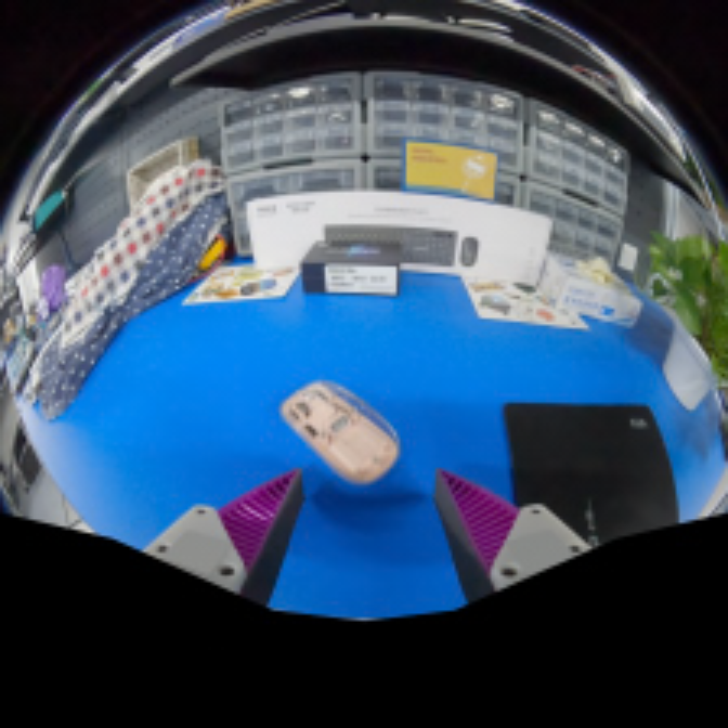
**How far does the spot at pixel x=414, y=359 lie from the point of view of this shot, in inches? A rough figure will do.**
Its depth is about 12 in.

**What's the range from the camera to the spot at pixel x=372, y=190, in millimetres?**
The spot at pixel x=372, y=190 sits about 440 mm away.

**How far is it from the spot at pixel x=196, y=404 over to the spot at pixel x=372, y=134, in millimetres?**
Somewhere around 490 mm.

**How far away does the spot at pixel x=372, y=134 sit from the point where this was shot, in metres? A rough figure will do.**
0.37 m from the camera.

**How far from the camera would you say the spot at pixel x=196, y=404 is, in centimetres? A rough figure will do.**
Estimated at 26 cm.

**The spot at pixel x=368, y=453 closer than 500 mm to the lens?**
yes

